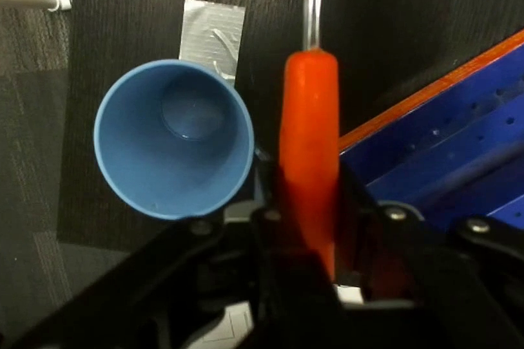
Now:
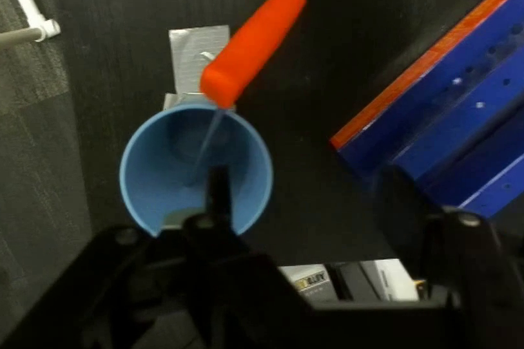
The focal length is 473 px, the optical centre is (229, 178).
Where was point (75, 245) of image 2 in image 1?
[41, 223]
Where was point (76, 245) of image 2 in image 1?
[41, 223]
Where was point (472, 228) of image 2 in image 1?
on the gripper
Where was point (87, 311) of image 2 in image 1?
on the gripper
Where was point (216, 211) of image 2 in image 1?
on the gripper
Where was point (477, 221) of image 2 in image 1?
on the gripper
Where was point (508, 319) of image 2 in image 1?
on the gripper
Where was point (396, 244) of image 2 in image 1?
on the gripper
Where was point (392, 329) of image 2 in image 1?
on the gripper
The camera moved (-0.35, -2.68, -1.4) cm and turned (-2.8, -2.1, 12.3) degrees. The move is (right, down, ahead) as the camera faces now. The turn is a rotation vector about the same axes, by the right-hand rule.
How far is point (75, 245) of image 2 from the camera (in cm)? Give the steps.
In image 1: (41, 223)
Lens distortion: small
With the camera's turn undone = (41, 223) rotated by (2.8, 2.1, -12.3) degrees = (73, 236)
Shift in y = 236 - 245 = -9 px, too small to triangulate
Depth by eye ≈ 126.4 cm
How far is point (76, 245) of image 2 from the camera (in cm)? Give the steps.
In image 1: (41, 223)
Lens distortion: small
With the camera's turn undone = (41, 223) rotated by (2.8, 2.1, -12.3) degrees = (73, 236)
Shift in y = 236 - 245 = -9 px, too small to triangulate
Depth by eye ≈ 126.4 cm
